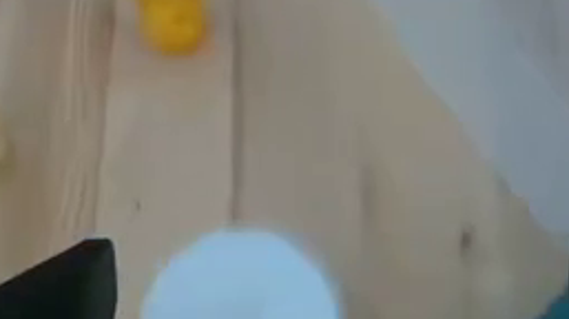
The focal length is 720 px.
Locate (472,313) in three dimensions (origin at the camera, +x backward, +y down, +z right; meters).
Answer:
(-0.230, 0.049, 0.060)

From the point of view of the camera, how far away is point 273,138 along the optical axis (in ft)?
0.817

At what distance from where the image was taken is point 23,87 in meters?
0.251

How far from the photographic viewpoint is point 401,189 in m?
0.244

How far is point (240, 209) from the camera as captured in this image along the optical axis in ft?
0.785

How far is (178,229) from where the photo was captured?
0.236m

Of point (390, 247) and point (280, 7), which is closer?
point (390, 247)

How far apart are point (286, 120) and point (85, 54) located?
0.077 m

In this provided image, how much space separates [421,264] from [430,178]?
0.100 feet

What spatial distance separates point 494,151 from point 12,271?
166 mm

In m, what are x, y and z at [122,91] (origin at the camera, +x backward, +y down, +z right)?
(-0.252, -0.024, -0.057)

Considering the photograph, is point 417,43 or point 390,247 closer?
point 390,247

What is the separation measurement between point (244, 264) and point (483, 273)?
104 mm

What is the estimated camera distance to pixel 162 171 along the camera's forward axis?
242 mm

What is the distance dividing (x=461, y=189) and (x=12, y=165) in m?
0.153

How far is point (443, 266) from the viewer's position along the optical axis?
23.5 centimetres

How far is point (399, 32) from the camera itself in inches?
10.51

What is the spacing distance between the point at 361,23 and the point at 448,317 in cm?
11.1

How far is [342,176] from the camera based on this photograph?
9.66 inches

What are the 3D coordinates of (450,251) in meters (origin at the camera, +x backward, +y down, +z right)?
(-0.237, 0.030, 0.055)
